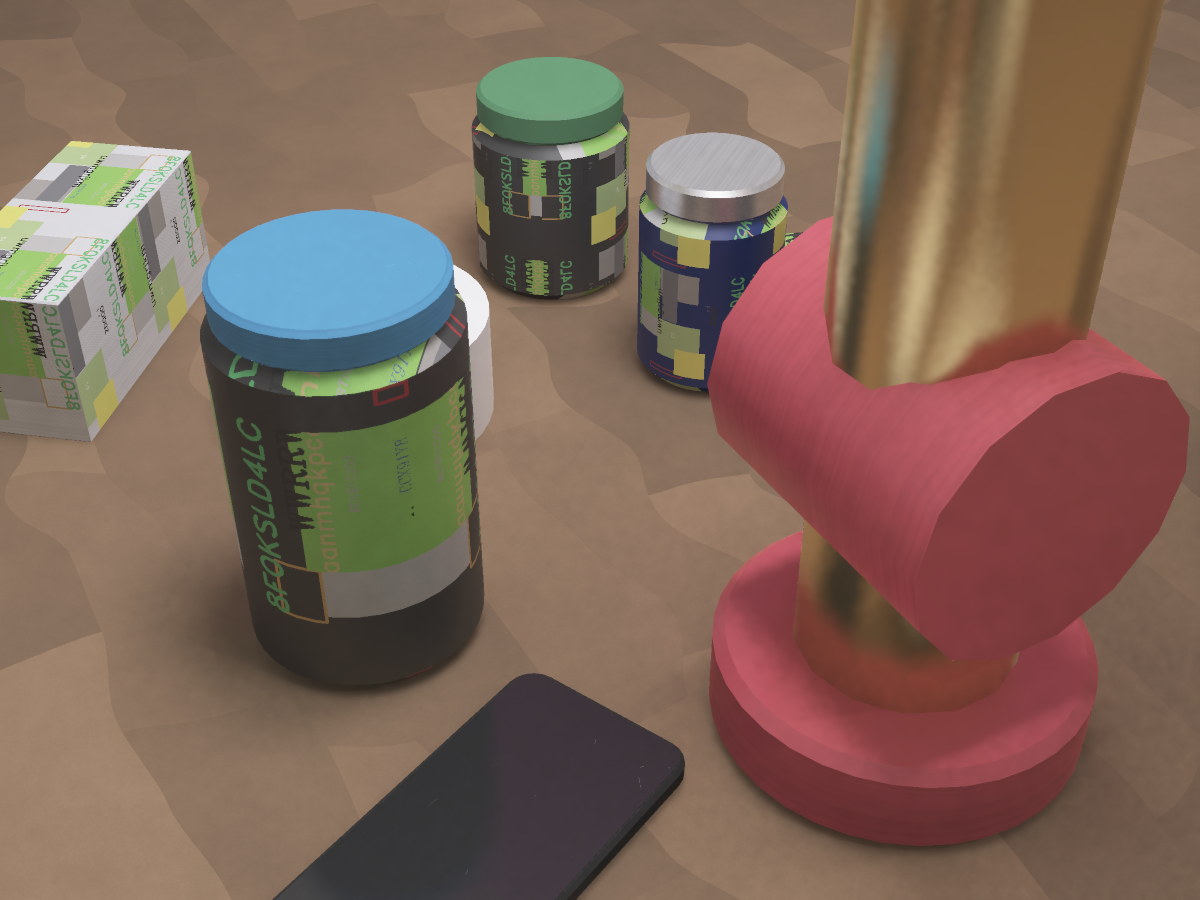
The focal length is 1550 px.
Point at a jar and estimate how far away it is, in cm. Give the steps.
Position in the image: (551, 177)
Edges: (550, 57), (550, 298)
Apparent size = 298 - 57 = 241 px
Physical size: about 11.4 cm
Depth = focal length * physical size / apparent size = 1550 * 11.4 / 241 = 73.3 cm
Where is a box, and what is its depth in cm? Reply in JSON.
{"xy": [93, 282], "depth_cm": 64.4}
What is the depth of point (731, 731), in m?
0.508
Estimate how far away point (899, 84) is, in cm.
37.6
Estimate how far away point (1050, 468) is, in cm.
41.2
